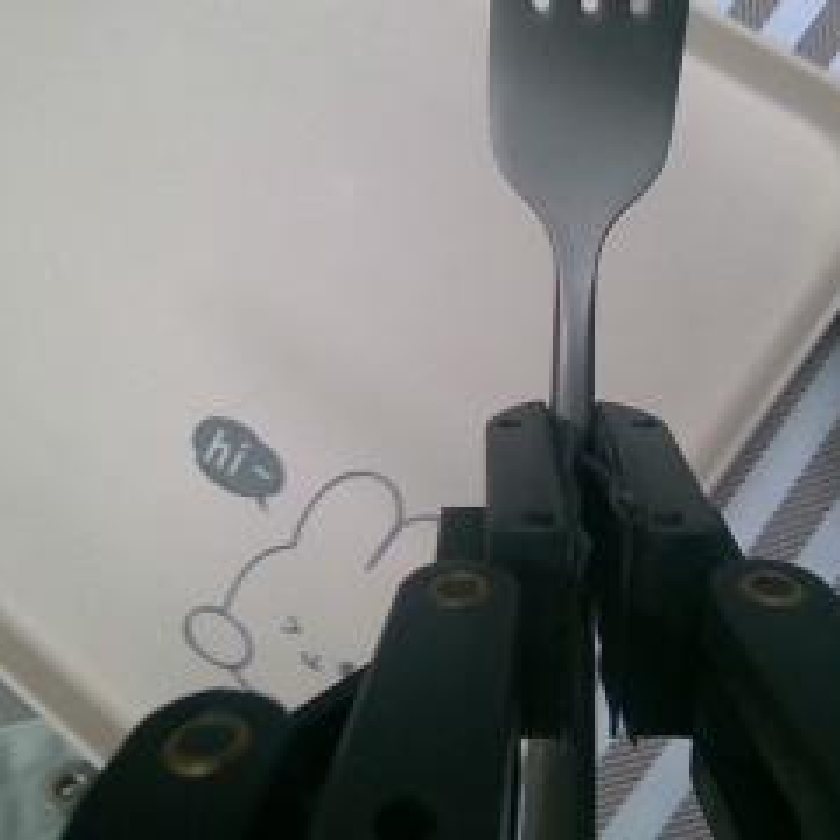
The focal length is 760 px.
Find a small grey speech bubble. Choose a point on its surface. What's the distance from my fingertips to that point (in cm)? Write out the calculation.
Where the fingertips would meet: pixel (566, 464), depth ≈ 11.2 cm
Small grey speech bubble: pixel (243, 467), depth ≈ 22.3 cm
Ahead = object depth − fingertip depth = 22.3 − 11.2 = 11.1 cm
Right of the fingertips ≈ -8.6 cm
Down from the fingertips ≈ 0.7 cm
Total distance = √(ahead² + right² + down²) = √(11.1² + (-8.6)² + 0.7²) = 14.1 cm
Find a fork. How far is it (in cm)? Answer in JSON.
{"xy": [586, 54], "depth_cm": 10.5}
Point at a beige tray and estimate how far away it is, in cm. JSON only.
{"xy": [159, 246], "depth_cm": 23.7}
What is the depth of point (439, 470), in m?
0.22
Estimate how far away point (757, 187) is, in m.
0.22
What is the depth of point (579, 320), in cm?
10.0
